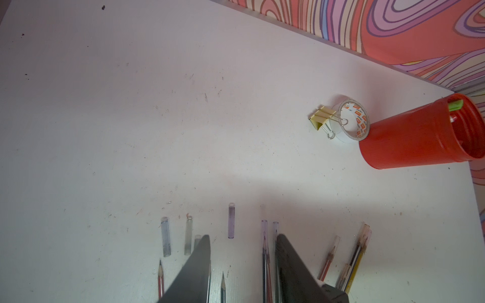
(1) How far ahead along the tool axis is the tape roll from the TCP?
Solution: 35.0 centimeters.
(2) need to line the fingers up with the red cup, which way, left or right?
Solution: Should be right.
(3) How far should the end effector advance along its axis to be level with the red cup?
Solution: The red cup is 21.7 centimeters ahead.
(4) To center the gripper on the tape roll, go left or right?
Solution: That's right.
